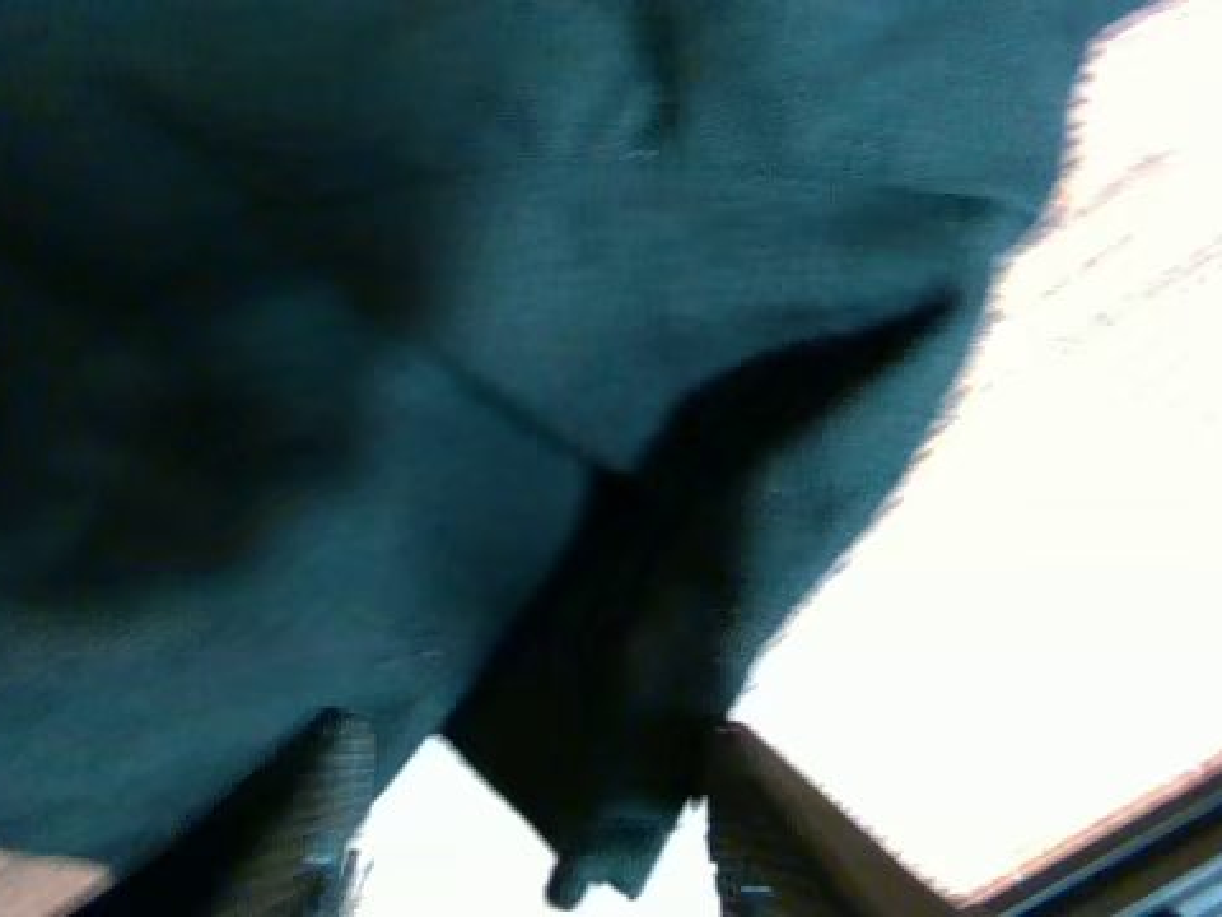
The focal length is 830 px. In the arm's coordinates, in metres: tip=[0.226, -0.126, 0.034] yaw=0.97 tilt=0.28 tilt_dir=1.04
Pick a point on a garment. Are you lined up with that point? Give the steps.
Garment: pixel (342, 352)
Going straight down, the gripper lands at: (455, 550)
Offset right in the image ≈ -0.016 m
Offset up in the image ≈ 0.035 m
Image right, in the arm's axes = (cos(yaw), sin(yaw)) = (cos(0.97), sin(0.97)) = (0.565, 0.825)
Image up, in the arm's axes = (-sin(yaw), cos(yaw)) = (-0.825, 0.565)
Move = offset right * image right + offset up * image up = -0.016 * (0.565, 0.825) + 0.035 * (-0.825, 0.565) = (-0.038, 0.007) m
New position = tip + move = (0.226, -0.126) + (-0.038, 0.007) = (0.188, -0.119) m
Length of the move = sqrt((-0.038)^2 + 0.007^2) = 0.039 m
Lined up (within 0.02 m)? 0.039 >= 0.02, so no
